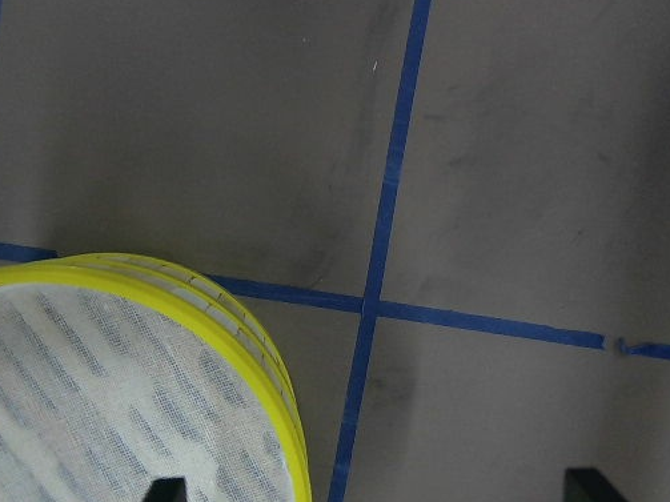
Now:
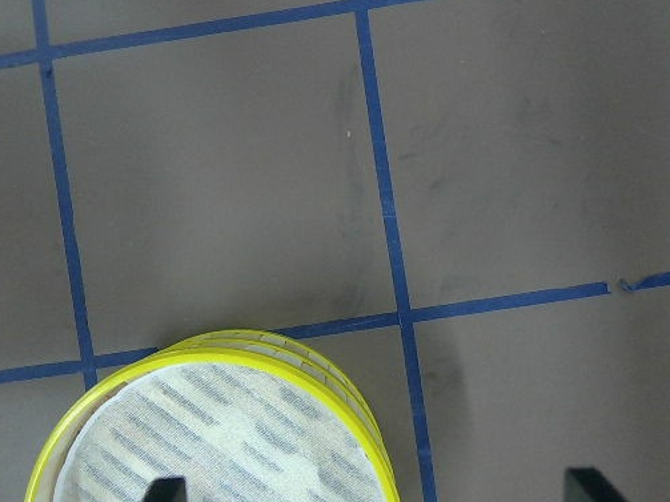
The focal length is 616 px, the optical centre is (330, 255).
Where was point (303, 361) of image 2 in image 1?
[239, 327]
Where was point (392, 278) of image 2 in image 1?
[369, 256]
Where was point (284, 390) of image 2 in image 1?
[204, 356]
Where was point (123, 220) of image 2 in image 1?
[60, 77]
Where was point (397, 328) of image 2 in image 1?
[357, 317]
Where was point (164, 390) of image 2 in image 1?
[45, 309]
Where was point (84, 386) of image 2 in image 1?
out of view
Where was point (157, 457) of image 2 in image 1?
[13, 392]
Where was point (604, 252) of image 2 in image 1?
[613, 301]
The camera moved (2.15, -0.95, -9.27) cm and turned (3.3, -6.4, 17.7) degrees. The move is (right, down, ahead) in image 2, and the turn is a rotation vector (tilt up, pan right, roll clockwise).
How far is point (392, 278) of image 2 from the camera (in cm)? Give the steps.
Same point in image 1: (369, 256)
Lens distortion: small
Corrected for the turn = (369, 256) rotated by (-3.3, 6.4, -17.7) degrees = (442, 268)
Parallax in x = 442 - 392 = 50 px
Pixels from centre = 442 - 330 = 112 px
Depth = (focal length * move right - pixels from centre * move ahead) / parallax = (616 * 2.15 - 112 * (-9.27)) / 50 = (1324.4 - (-1038.24)) / 50 = 2362.64 / 50 = 47.3 cm
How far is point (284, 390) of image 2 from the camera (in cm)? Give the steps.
Same point in image 1: (204, 356)
Lens distortion: small
Corrected for the turn = (204, 356) rotated by (-3.3, 6.4, -17.7) degrees = (314, 414)
Parallax in x = 314 - 284 = 30 px
Pixels from centre = 314 - 330 = -16 px
Depth = (focal length * move right - pixels from centre * move ahead) / parallax = (616 * 2.15 - (-16) * (-9.27)) / 30 = (1324.4 - 148.32) / 30 = 1176.08 / 30 = 39.2 cm
